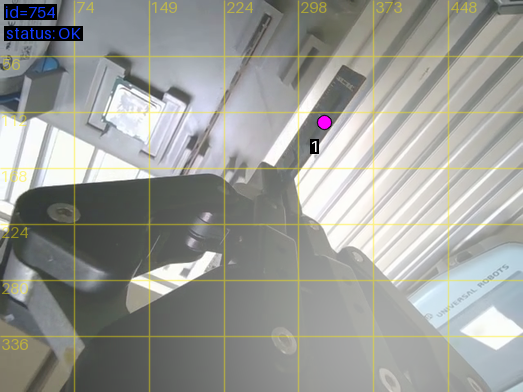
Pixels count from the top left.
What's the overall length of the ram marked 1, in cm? Approximately 5.4 cm.
